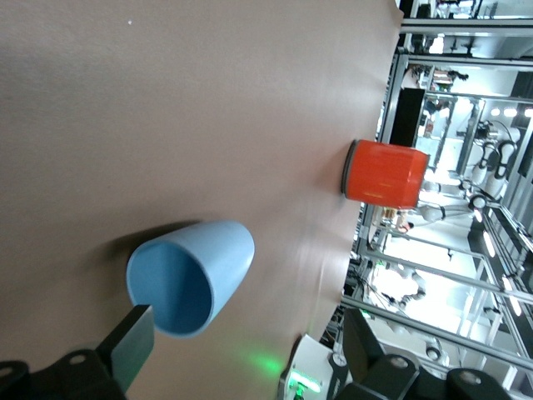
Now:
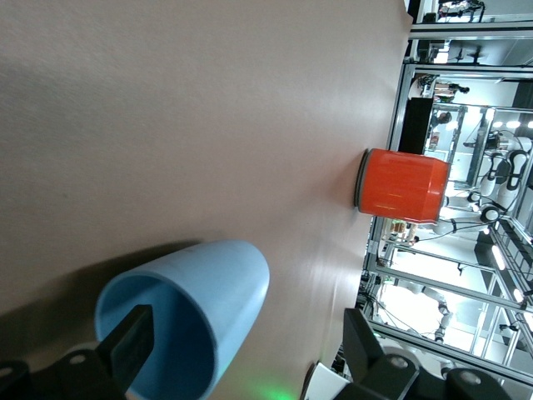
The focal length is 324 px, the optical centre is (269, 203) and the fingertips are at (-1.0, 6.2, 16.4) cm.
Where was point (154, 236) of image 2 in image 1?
[164, 214]
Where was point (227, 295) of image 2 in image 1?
[221, 258]
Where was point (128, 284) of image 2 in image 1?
[149, 250]
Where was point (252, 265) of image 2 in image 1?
[240, 239]
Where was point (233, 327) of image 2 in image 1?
[225, 280]
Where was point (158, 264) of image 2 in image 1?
[171, 236]
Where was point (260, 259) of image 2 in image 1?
[247, 236]
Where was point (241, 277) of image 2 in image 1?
[231, 247]
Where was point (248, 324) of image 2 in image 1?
[235, 284]
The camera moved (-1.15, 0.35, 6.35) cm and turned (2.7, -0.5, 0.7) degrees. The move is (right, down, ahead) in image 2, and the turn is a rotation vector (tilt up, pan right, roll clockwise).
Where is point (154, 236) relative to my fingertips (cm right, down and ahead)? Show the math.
In image 1: (164, 214)
Lens distortion: small
With the camera's turn undone = (164, 214) rotated by (-2.7, 0.5, -0.7) degrees = (167, 231)
Shift in x = 167 − 154 = 13 px
Pixels from centre = 167 − 269 = -102 px
Depth = (focal length × move right − pixels from centre × move ahead) ÷ shift = (324 × (-1.15) − (-102) × 6.35) ÷ 13 = (-372.6 − (-647.7)) ÷ 13 = 275.1 ÷ 13 = 21.2 cm
Right of the camera = (x − centre x) × depth ÷ focal length = (154 − 269) × 21.2 ÷ 324 = -7.5 cm
Down from the camera = (y − centre y) × depth ÷ focal length = (236 − 203) × 21.2 ÷ 324 = 2.2 cm
From the fingertips = (right, down, depth) − fingertips = (-7.5, 2.2, 21.2) − (-1.0, 6.2, 16.4) = (-6.5, -4.0, 4.8) cm
Would the fingertips close on that exact spot? no
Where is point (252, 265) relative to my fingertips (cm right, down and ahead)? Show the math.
In image 1: (240, 239)
Lens distortion: small
With the camera's turn undone = (240, 239) rotated by (-2.7, 0.5, -0.7) degrees = (243, 255)
Shift in y = 255 − 265 = -10 px
Pixels from centre = 255 − 203 = 52 px
Depth = (focal length × move down − pixels from centre × move ahead) ÷ shift = (324 × 0.35 − 52 × 6.35) ÷ (-10) = (113.4 − 330.2) ÷ (-10) = -216.8 ÷ (-10) = 21.7 cm
Right of the camera = (x − centre x) × depth ÷ focal length = (252 − 269) × 21.7 ÷ 324 = -1.1 cm
Down from the camera = (y − centre y) × depth ÷ focal length = (265 − 203) × 21.7 ÷ 324 = 4.2 cm
From the fingertips = (right, down, depth) − fingertips = (-1.1, 4.2, 21.7) − (-1.0, 6.2, 16.4) = (-0.1, -2.0, 5.3) cm
Would the fingertips close on that exact spot? no
